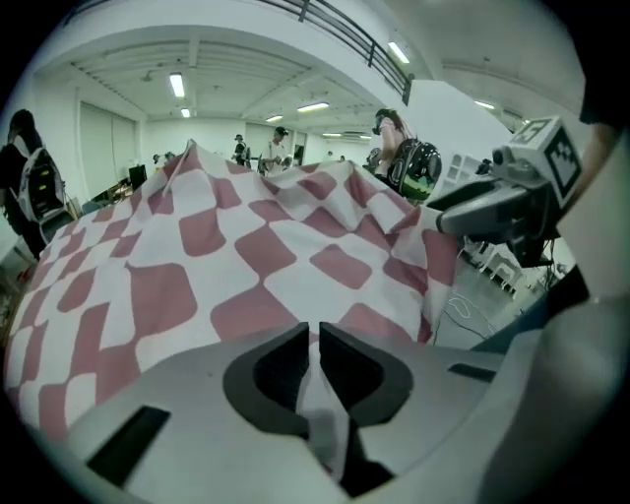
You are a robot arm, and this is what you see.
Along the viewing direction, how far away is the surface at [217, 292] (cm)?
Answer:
13.9 cm
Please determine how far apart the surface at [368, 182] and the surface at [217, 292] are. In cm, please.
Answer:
33.4 cm
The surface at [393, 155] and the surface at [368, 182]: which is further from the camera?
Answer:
The surface at [393, 155]
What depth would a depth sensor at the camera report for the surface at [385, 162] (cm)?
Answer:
97.3 cm
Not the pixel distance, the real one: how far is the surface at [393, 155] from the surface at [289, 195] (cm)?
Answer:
106.6 cm
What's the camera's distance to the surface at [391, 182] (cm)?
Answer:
94.2 cm
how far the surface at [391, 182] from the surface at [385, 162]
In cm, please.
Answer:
18.5 cm
